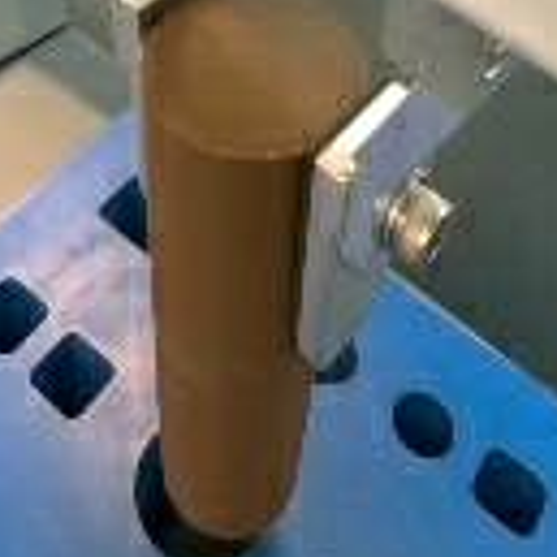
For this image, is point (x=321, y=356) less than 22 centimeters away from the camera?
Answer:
yep
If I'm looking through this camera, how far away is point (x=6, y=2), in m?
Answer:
around 0.411 meters
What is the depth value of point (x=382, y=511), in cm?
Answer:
around 21.9 centimeters
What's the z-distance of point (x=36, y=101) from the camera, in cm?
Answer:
around 39.2 centimeters
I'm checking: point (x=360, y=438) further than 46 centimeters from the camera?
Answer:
nope
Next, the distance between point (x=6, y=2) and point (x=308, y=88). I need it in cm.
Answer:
around 35.5 centimeters
